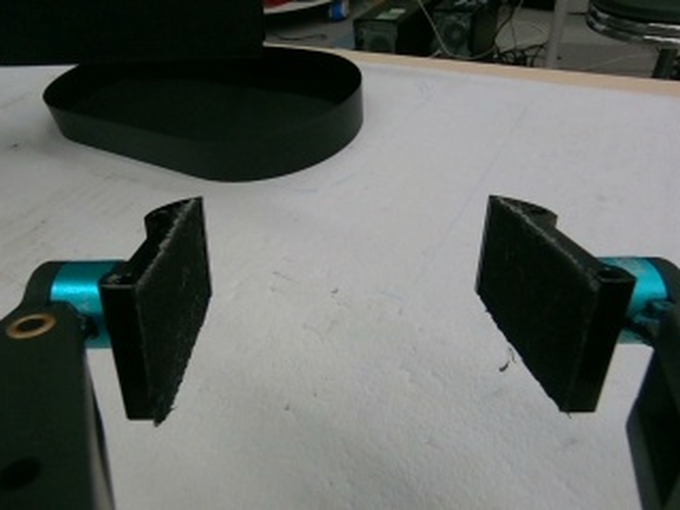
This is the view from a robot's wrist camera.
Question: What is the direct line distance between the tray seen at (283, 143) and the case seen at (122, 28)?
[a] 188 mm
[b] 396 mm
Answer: a

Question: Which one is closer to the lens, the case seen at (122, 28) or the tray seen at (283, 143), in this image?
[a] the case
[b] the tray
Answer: b

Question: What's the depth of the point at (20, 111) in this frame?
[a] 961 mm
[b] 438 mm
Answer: b

